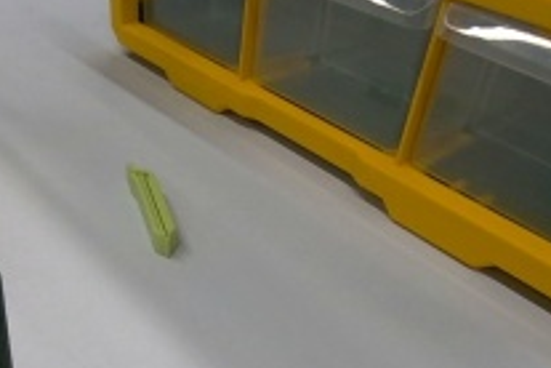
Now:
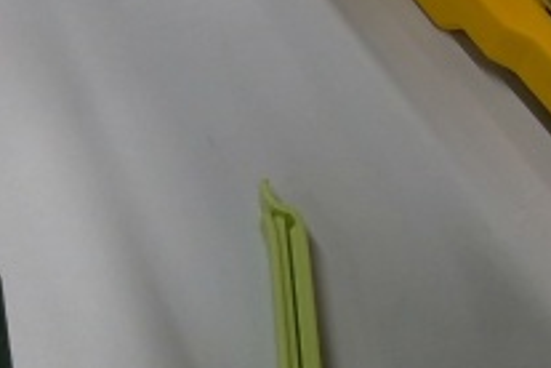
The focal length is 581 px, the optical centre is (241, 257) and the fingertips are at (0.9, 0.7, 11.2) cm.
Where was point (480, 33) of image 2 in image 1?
[235, 103]
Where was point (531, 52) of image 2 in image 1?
[263, 105]
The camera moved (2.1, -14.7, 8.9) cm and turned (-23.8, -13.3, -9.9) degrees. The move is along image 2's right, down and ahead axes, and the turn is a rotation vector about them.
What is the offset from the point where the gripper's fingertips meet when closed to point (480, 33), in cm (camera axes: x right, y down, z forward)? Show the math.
Match in image 1: (235, 103)
Lens distortion: small
With the camera's turn undone = (235, 103) rotated by (23.8, 13.3, 9.9) degrees = (449, -204)
Parallax in y = -204 - 33 = -237 px
Pixels from centre = -204 - 257 = -461 px
Depth = (focal length * move down - pixels from centre * move ahead) / parallax = (581 * (-14.7) - (-461) * 8.9) / (-237) = (-8540.7 - (-4102.9)) / (-237) = -4437.8 / (-237) = 18.7 cm
Right of the camera = (x - centre x) * depth / focal length = (480 - 241) * 18.7 / 581 = 7.7 cm
Down from the camera = (y - centre y) * depth / focal length = (33 - 257) * 18.7 / 581 = -7.2 cm
From the fingertips = (right, down, depth) - fingertips = (7.7, -7.2, 18.7) - (0.9, 0.7, 11.2) = (6.8, -7.9, 7.5) cm
Would the fingertips close on that exact spot? no
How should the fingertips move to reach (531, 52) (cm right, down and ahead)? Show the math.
Match in image 1: (263, 105)
Lens distortion: small
With the camera's turn undone = (263, 105) rotated by (23.8, 13.3, 9.9) degrees = (485, -198)
Parallax in y = -198 - 52 = -250 px
Pixels from centre = -198 - 257 = -455 px
Depth = (focal length * move down - pixels from centre * move ahead) / parallax = (581 * (-14.7) - (-455) * 8.9) / (-250) = (-8540.7 - (-4049.5)) / (-250) = -4491.2 / (-250) = 18.0 cm
Right of the camera = (x - centre x) * depth / focal length = (531 - 241) * 18.0 / 581 = 9.0 cm
Down from the camera = (y - centre y) * depth / focal length = (52 - 257) * 18.0 / 581 = -6.4 cm
From the fingertips = (right, down, depth) - fingertips = (9.0, -6.4, 18.0) - (0.9, 0.7, 11.2) = (8.1, -7.1, 6.8) cm
Would the fingertips close on that exact spot? no
